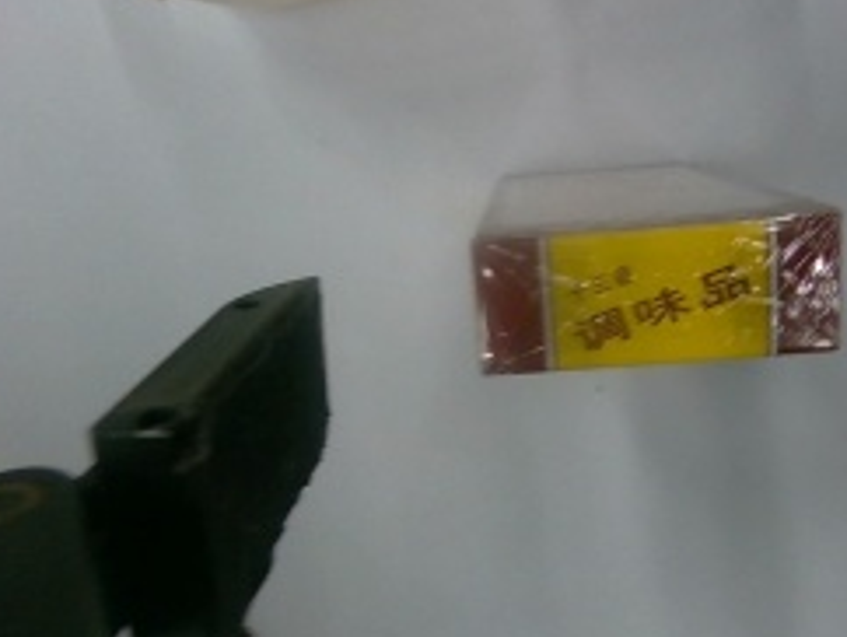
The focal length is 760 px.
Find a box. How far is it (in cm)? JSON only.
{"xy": [652, 264], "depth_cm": 12.0}
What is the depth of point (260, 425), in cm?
8.0
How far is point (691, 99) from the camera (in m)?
0.23
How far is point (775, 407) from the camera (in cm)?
25.3
